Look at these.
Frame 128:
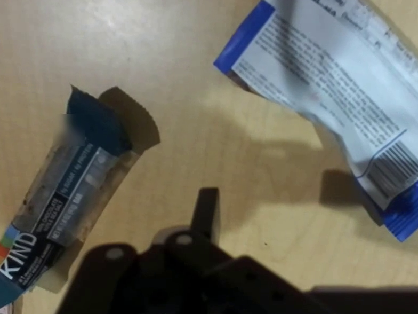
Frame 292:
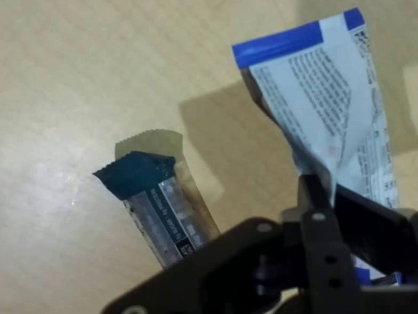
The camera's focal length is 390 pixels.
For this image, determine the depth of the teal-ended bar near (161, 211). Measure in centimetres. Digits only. 24.2
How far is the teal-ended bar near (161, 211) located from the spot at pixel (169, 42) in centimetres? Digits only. 9.9
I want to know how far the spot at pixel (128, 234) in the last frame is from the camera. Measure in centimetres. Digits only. 27.0
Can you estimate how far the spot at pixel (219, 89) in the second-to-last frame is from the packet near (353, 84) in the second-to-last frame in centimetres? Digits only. 7.4
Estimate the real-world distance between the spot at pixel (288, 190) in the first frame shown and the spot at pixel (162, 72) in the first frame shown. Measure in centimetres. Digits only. 9.8
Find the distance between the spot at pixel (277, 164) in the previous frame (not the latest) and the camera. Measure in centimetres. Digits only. 21.7
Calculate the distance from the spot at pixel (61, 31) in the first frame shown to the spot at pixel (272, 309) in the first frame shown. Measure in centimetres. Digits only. 21.5
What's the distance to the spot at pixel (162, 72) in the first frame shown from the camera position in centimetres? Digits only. 22.6
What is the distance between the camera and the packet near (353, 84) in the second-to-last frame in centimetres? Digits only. 17.6
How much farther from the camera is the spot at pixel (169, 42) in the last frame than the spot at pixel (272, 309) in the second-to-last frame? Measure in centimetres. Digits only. 14.8
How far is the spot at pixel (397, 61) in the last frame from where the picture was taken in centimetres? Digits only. 23.0
